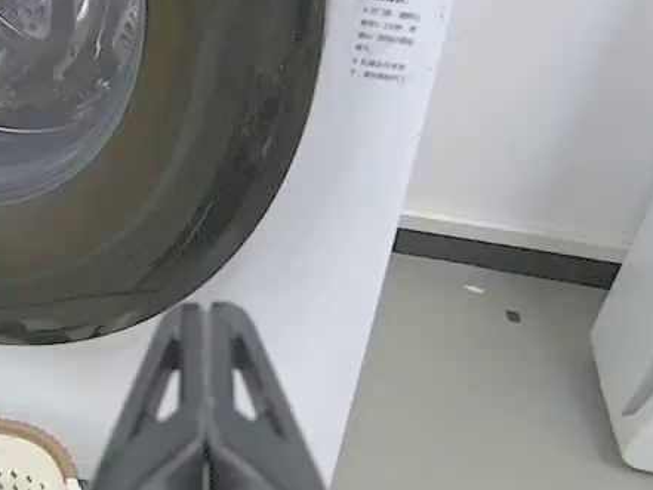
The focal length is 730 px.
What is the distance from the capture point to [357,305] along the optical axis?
492 millimetres

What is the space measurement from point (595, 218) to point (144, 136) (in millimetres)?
747

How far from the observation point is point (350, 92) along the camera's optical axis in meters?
0.411

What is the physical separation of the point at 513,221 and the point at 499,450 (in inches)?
13.23

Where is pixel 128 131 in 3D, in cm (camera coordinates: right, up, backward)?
(-11.2, 6.5, -40.5)

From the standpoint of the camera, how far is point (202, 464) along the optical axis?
81 mm

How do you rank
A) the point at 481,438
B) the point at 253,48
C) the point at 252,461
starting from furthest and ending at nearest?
the point at 481,438 > the point at 253,48 > the point at 252,461

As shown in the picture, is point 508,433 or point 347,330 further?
point 508,433

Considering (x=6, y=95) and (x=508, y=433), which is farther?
(x=508, y=433)

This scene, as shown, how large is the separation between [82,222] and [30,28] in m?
0.139

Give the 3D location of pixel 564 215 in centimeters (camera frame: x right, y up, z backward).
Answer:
(30.0, 3.6, -100.8)

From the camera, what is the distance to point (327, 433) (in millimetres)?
562

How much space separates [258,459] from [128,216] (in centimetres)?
36.8

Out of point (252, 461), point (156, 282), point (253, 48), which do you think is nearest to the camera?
point (252, 461)

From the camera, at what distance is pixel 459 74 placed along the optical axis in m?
0.925

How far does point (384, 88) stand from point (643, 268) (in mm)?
525

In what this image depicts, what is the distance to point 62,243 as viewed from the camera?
1.457 feet

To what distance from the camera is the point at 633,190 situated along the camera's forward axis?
0.981m

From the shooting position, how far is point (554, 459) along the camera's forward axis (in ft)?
2.635

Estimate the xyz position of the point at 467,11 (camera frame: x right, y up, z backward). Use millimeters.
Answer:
(156, 266, -886)

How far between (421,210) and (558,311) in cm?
22.0

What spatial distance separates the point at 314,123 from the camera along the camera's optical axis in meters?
0.423

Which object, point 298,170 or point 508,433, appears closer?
point 298,170
